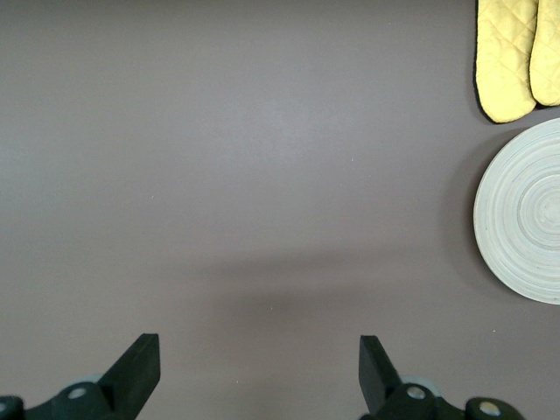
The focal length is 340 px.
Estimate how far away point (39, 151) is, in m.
0.569
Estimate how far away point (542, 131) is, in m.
0.519
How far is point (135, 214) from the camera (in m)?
0.575
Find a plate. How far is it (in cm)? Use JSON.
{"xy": [518, 194], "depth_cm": 53.8}
